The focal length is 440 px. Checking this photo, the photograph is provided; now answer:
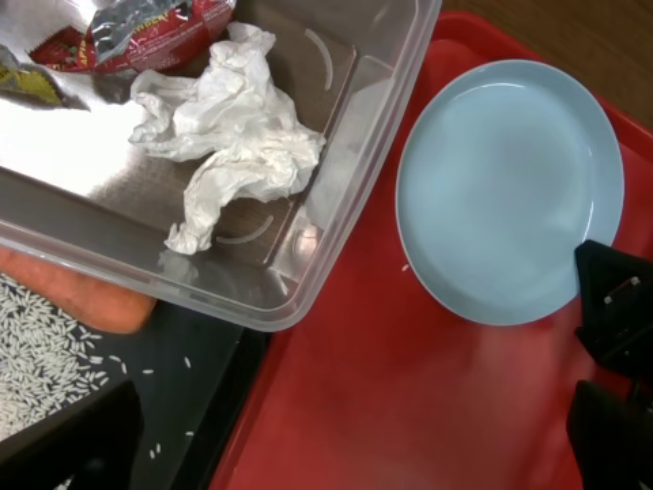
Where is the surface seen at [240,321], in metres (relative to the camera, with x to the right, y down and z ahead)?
(-0.037, 0.033, 0.194)

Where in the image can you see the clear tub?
(372, 164)

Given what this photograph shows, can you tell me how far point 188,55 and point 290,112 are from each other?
2.45 inches

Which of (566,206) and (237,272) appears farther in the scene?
(566,206)

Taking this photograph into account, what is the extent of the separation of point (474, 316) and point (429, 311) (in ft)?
0.105

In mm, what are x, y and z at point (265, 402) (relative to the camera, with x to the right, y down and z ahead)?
(-41, 106, 302)

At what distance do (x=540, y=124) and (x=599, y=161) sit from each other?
0.186 ft

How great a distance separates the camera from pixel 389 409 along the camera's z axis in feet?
1.058

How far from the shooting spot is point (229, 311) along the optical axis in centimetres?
19.3

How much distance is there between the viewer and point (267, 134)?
24.6 cm

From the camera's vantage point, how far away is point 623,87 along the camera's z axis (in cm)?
33.4

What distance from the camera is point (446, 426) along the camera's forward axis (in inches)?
13.18

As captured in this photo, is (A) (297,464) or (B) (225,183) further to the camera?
(A) (297,464)

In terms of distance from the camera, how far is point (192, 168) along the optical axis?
27.4cm

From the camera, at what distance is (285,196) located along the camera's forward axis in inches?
10.57

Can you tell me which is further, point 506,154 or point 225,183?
point 506,154

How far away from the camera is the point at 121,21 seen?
8.43 inches

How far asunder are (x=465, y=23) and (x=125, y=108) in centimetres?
21.7
